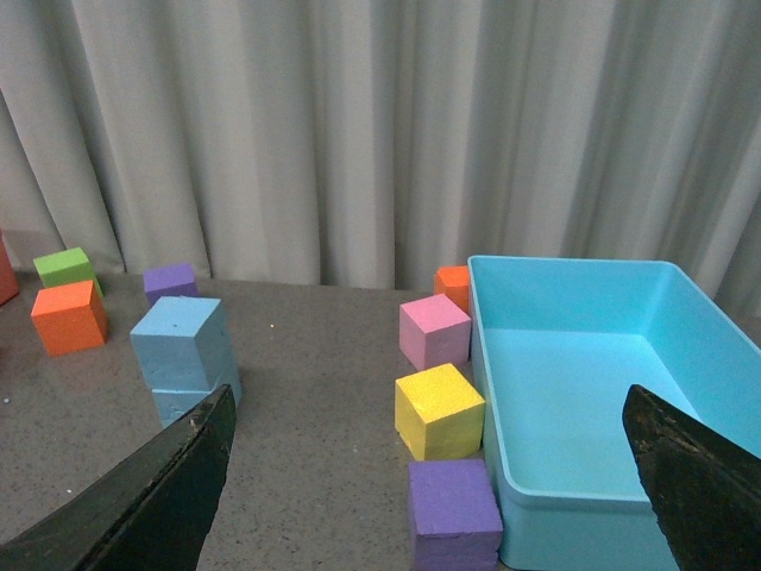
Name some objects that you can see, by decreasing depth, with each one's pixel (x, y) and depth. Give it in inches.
- orange block: [8, 284], 26.3 in
- green block: [73, 265], 24.9 in
- gray curtain: [353, 143], 24.0 in
- purple block: [178, 280], 23.4 in
- orange block: [453, 282], 23.1 in
- light blue plastic bin: [559, 346], 22.5 in
- orange block: [73, 317], 21.6 in
- pink block: [434, 331], 19.6 in
- light blue block: [170, 405], 16.8 in
- yellow block: [439, 414], 15.6 in
- light blue block: [181, 344], 15.4 in
- purple block: [456, 524], 12.4 in

